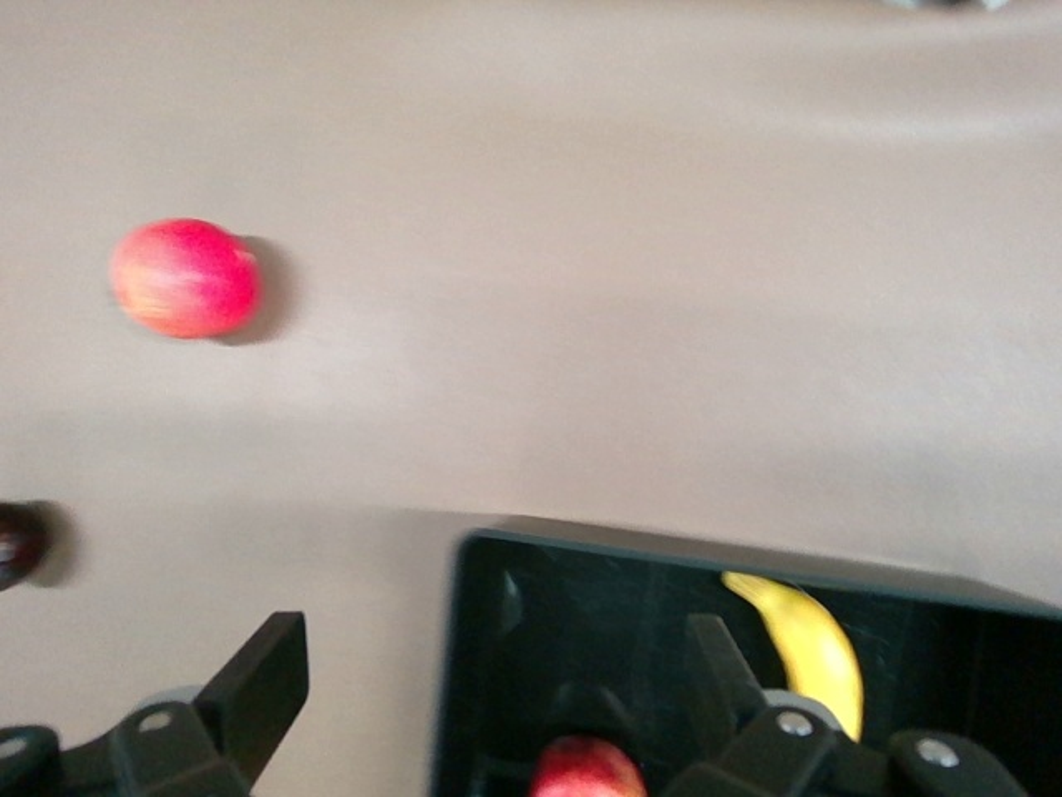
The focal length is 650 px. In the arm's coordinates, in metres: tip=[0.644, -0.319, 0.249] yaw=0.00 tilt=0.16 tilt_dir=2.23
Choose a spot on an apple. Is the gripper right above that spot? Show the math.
Apple: pixel (576, 764)
Spot straight below the gripper: (548, 538)
Offset right in the image: about 0.010 m
Offset up in the image: about -0.135 m
Image right, in the arm's axes = (cos(yaw), sin(yaw)) = (cos(0.00), sin(0.00)) = (1.000, 0.000)
Image up, in the arm's axes = (-sin(yaw), cos(yaw)) = (0.000, 1.000)
Move = offset right * image right + offset up * image up = 0.010 * (1.000, 0.000) + (-0.135) * (0.000, 1.000) = (0.010, -0.135) m
Goal = tip + move = (0.644, -0.319) + (0.010, -0.135) = (0.654, -0.454) m
Length of the move = sqrt(0.010^2 + (-0.135)^2) = 0.135 m
Lined up (within 0.02 m)? 0.135 >= 0.02, so no
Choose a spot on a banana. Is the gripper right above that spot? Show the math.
Banana: pixel (820, 663)
Spot straight below the gripper: (548, 538)
Offset right in the image: about 0.149 m
Offset up in the image: about -0.080 m
Image right, in the arm's axes = (cos(yaw), sin(yaw)) = (cos(0.00), sin(0.00)) = (1.000, 0.000)
Image up, in the arm's axes = (-sin(yaw), cos(yaw)) = (0.000, 1.000)
Move = offset right * image right + offset up * image up = 0.149 * (1.000, 0.000) + (-0.080) * (0.000, 1.000) = (0.149, -0.080) m
Goal = tip + move = (0.644, -0.319) + (0.149, -0.080) = (0.793, -0.399) m
Length of the move = sqrt(0.149^2 + (-0.080)^2) = 0.169 m
Lined up (within 0.02 m)? 0.169 >= 0.02, so no
